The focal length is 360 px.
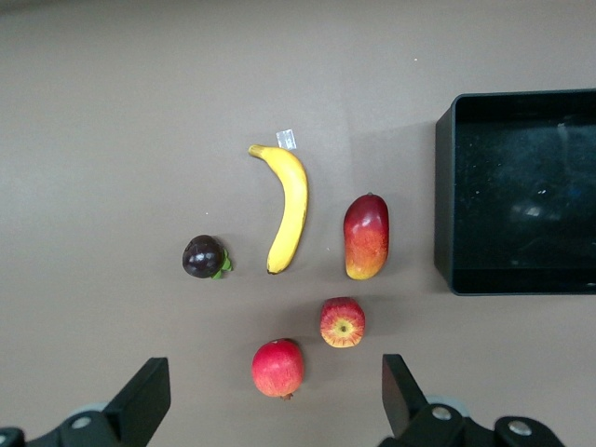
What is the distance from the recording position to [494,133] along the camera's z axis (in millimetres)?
507

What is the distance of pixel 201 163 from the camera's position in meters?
0.54

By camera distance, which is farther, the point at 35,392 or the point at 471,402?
the point at 35,392

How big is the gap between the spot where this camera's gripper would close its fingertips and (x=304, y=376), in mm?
439

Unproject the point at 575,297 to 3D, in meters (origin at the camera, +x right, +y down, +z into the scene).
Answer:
(0.403, 0.103, 0.524)

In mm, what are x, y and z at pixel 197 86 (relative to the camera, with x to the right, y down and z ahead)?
(-152, -209, 530)

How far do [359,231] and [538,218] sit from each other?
266 mm

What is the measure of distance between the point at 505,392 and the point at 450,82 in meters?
0.47

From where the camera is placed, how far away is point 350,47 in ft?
1.67

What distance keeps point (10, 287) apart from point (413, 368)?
0.66m

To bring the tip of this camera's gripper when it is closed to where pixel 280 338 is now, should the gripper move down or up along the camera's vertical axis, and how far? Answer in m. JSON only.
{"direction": "down", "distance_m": 0.111}

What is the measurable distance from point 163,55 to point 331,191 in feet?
1.05

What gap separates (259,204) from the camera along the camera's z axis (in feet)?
1.78

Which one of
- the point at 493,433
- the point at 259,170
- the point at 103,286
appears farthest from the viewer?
the point at 103,286

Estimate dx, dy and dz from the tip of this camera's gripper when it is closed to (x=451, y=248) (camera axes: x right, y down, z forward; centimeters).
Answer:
(19.1, -3.7, 26.8)

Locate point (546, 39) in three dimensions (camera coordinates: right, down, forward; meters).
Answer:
(0.336, -0.258, 0.491)

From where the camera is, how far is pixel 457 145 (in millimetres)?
513

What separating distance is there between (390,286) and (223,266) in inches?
9.86

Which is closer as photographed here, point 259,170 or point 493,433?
point 493,433

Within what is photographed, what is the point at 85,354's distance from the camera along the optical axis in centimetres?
59.1

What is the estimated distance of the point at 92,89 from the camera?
1.778ft

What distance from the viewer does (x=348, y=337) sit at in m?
0.49

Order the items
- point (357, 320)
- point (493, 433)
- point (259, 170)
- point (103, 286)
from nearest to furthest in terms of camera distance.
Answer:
point (493, 433) < point (357, 320) < point (259, 170) < point (103, 286)

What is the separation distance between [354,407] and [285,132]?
1.439ft

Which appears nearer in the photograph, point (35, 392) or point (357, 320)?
point (357, 320)

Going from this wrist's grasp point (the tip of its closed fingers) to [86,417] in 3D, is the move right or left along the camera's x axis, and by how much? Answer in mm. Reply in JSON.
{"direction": "left", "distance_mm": 52}

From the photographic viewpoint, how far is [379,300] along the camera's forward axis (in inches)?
21.49
